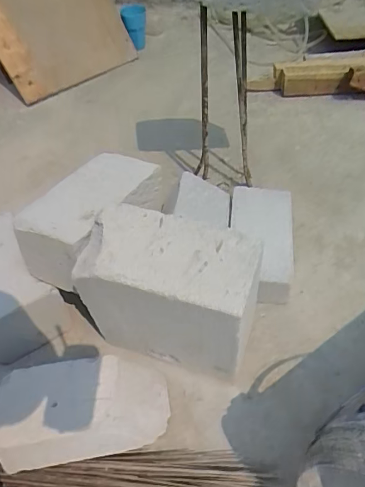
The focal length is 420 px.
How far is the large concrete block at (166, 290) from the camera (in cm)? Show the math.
Edges: (75, 265), (255, 310)
Actual size ≈ 24.0 cm
Size in the image = √((255 − 75)² + (310 − 265)²) = 186 px
Distance from the camera = focal length × actual size ÷ size in the image = 420 × 24.0 ÷ 186 = 54.2 cm
